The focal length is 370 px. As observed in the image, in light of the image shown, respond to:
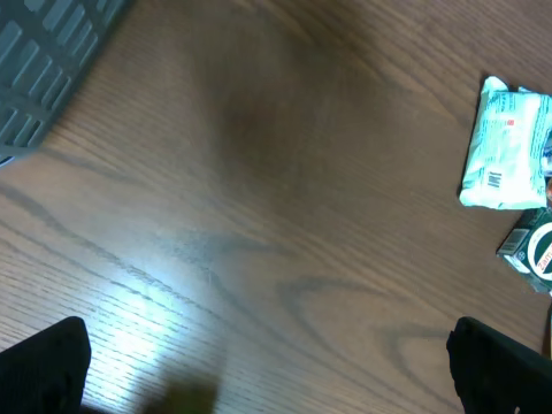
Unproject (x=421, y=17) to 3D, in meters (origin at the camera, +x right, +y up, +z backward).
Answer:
(0.140, 0.183, -0.362)

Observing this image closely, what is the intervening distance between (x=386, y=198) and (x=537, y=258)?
15.6cm

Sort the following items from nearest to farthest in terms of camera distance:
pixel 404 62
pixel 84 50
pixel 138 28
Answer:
1. pixel 84 50
2. pixel 138 28
3. pixel 404 62

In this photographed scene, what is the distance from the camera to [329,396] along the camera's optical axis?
1.154ft

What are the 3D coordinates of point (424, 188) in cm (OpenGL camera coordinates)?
(14.4, 1.8, -36.5)

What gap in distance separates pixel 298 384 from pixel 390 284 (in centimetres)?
12.8

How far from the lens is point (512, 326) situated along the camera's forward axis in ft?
1.261

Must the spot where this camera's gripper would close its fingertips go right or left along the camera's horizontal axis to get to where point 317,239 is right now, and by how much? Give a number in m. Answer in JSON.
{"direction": "right", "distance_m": 0.042}

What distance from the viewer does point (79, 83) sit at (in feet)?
1.002

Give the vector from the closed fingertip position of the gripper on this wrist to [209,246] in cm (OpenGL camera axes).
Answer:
(-5.5, -0.1, -23.5)

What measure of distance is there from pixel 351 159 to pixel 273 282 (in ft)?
0.443

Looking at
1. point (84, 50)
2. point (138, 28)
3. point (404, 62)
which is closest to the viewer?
point (84, 50)

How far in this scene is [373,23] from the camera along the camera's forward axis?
0.353 metres

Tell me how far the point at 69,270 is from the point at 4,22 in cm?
20.3

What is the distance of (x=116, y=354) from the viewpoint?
31.8 cm

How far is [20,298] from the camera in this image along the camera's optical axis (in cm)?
30.4

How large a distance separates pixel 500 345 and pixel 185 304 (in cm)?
28.7

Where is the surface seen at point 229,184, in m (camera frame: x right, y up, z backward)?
(-0.042, 0.020, -0.332)

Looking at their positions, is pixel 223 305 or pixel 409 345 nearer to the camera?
pixel 223 305

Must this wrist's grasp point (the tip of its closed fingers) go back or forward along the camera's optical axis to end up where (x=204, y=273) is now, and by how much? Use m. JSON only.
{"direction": "forward", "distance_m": 0.234}

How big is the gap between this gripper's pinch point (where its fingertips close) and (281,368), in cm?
27.4

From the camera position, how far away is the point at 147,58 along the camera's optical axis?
0.318 metres

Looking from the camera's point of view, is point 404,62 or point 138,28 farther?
point 404,62

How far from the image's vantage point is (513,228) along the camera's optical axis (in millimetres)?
381

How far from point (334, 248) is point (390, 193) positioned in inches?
2.99

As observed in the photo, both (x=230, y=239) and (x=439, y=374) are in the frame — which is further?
(x=439, y=374)

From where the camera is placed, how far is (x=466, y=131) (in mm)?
372
